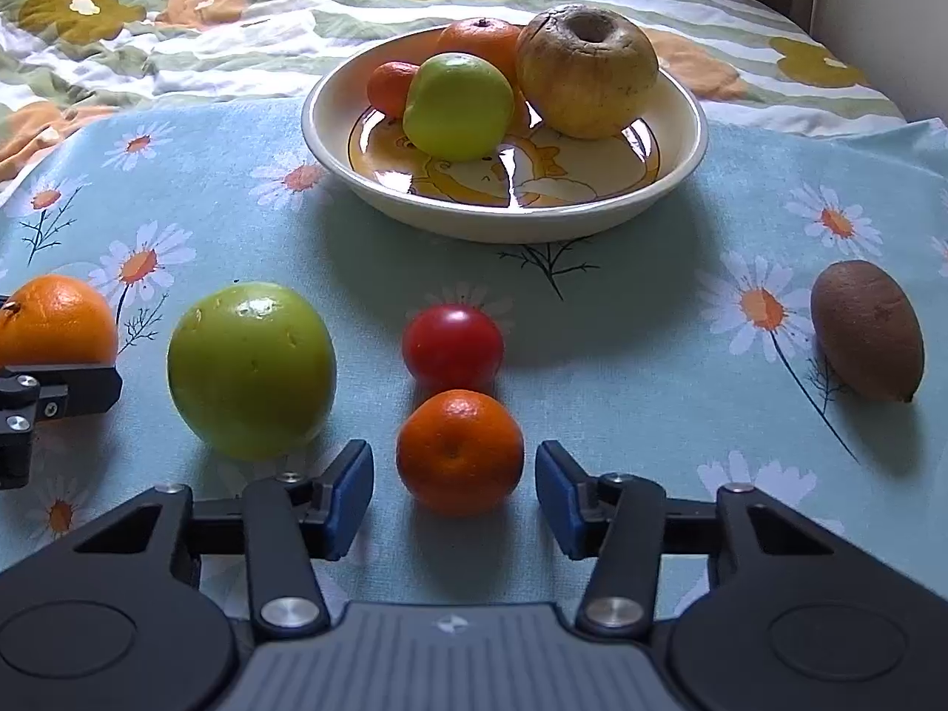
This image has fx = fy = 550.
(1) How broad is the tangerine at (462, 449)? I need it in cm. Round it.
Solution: Looks like 3 centimetres.
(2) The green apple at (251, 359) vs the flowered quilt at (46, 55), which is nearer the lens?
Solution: It's the green apple.
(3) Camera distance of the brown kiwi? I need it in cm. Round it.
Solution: It's roughly 16 centimetres from the lens.
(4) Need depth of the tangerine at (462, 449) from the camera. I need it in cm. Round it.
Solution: It's roughly 14 centimetres from the lens.
